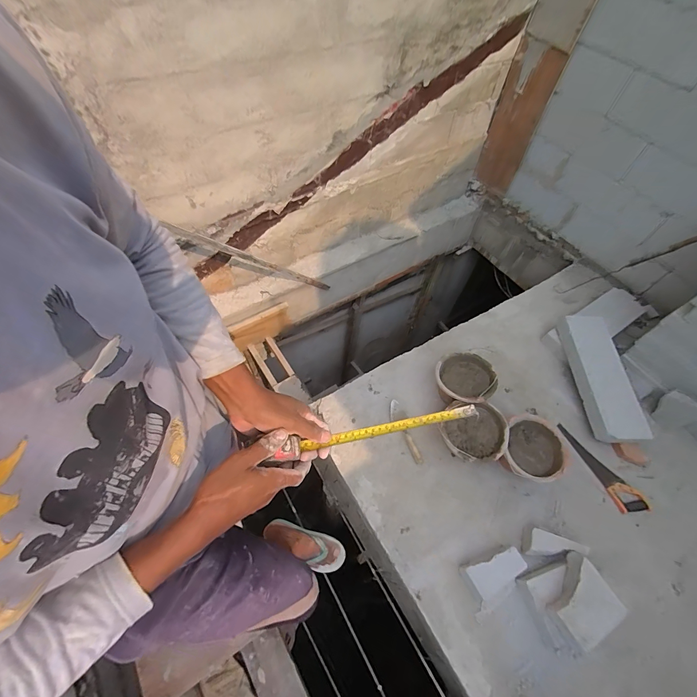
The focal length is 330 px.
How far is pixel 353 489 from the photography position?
1.298 m

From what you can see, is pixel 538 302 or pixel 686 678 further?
pixel 538 302

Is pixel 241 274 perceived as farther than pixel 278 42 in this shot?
Yes

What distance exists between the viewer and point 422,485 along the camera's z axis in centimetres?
130.2

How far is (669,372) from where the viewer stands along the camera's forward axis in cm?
144.5

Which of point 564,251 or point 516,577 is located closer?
point 516,577

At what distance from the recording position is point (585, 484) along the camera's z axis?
1350mm

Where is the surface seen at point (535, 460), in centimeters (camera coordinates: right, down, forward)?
(71.1, 42.8, 125.1)

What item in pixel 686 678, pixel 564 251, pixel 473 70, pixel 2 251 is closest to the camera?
pixel 2 251

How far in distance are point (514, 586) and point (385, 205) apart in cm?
198.6

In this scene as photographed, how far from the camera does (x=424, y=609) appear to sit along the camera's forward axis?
111.1cm

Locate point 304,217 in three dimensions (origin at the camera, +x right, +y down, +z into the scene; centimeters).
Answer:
(-24.3, -73.1, 186.9)

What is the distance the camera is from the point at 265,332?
2108 mm

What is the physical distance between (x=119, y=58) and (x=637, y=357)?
235.5 cm

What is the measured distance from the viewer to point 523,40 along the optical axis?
179.7cm

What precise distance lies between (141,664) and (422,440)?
1150 millimetres

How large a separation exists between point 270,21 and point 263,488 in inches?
57.70

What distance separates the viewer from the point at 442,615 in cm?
109.4

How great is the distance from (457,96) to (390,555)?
2243 millimetres

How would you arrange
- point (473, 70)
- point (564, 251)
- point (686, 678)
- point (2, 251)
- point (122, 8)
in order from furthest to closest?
point (564, 251) > point (473, 70) > point (686, 678) > point (122, 8) > point (2, 251)

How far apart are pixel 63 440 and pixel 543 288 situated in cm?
214.8

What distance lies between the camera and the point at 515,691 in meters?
0.988

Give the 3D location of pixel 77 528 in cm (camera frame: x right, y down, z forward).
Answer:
(-18.5, 12.3, 22.7)
